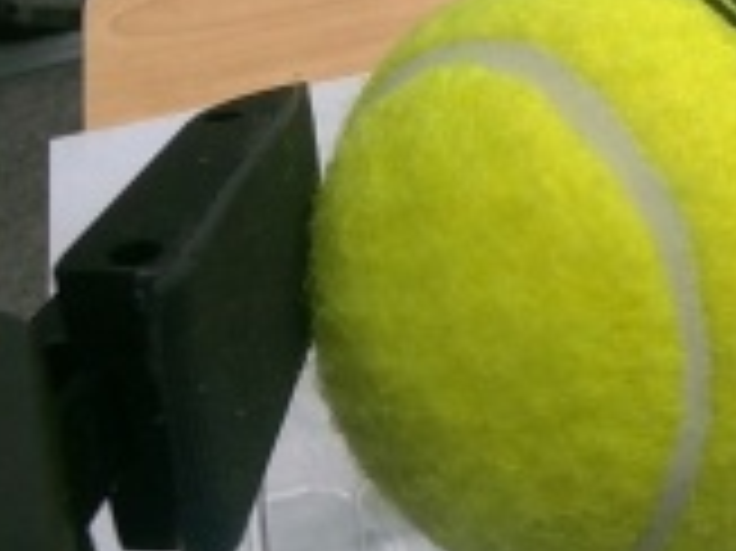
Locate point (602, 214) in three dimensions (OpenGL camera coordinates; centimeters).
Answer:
(1.5, 0.4, -6.2)

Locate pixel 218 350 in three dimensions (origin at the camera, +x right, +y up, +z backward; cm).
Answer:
(-1.1, -0.6, -8.2)

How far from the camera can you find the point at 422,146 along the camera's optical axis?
0.235 feet

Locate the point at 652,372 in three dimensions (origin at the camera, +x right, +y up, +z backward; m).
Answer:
(0.019, -0.006, -0.063)

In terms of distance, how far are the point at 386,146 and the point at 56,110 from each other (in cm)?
124.4

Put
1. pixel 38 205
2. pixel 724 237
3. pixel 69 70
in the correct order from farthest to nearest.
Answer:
pixel 69 70 → pixel 38 205 → pixel 724 237

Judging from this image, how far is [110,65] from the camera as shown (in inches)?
14.31

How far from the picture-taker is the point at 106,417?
3.19 inches

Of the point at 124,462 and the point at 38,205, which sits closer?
the point at 124,462

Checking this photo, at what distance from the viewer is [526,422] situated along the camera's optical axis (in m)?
0.069

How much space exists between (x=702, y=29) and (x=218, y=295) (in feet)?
0.140

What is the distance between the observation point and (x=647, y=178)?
0.061 meters

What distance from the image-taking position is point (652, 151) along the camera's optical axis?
0.061m

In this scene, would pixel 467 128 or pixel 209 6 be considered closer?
pixel 467 128

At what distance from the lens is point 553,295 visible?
0.065 meters

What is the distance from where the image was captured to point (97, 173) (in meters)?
0.309

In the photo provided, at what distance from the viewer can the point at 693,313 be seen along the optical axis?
0.199ft

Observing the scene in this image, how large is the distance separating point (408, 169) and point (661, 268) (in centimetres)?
2.1

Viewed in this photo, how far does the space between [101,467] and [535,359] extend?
0.035m

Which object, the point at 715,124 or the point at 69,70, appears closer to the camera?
the point at 715,124

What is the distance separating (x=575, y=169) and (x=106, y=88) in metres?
0.316

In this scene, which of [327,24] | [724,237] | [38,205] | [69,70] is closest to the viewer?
[724,237]

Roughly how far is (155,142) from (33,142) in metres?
0.975
